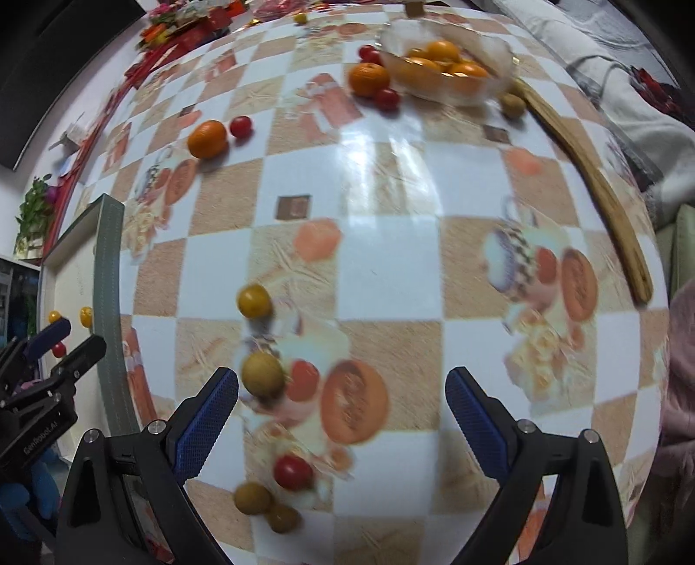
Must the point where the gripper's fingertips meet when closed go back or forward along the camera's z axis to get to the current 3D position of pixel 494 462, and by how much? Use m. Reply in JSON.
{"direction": "back", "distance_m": 0.069}

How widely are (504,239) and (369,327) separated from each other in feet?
0.346

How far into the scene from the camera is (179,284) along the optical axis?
184mm

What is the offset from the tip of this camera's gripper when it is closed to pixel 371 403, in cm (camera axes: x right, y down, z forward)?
(1.7, 2.6, 1.7)

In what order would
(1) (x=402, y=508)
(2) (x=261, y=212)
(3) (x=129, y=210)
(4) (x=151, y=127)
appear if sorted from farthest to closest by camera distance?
1. (4) (x=151, y=127)
2. (3) (x=129, y=210)
3. (2) (x=261, y=212)
4. (1) (x=402, y=508)

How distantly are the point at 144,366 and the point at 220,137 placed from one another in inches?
8.18

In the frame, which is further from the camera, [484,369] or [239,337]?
[239,337]

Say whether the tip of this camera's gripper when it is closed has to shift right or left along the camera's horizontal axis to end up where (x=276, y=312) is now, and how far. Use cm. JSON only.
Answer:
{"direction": "left", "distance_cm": 4.2}

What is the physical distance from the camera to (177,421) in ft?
0.219

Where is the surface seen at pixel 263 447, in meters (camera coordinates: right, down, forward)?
(-0.052, 0.099, 0.152)

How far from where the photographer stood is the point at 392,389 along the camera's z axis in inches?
5.73

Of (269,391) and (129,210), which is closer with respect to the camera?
(269,391)

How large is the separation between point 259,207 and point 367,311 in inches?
4.29

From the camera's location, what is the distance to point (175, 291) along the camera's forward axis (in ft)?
0.603

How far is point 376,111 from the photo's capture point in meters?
0.182

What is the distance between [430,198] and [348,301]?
0.285ft

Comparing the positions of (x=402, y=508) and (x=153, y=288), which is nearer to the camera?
(x=402, y=508)

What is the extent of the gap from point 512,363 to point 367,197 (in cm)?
14.1

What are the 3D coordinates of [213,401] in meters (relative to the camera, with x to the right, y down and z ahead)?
(-0.046, 0.038, 0.084)

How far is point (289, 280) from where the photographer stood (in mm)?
168

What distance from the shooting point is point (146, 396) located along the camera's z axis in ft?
0.571

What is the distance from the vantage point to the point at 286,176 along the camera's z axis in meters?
0.183

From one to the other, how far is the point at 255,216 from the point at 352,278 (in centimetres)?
8.6

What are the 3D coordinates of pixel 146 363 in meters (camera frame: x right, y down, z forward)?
(-0.166, 0.057, 0.179)

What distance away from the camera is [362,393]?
0.485 feet

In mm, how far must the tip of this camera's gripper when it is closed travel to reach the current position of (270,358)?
45

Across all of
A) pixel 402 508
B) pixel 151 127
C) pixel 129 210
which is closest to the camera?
pixel 402 508
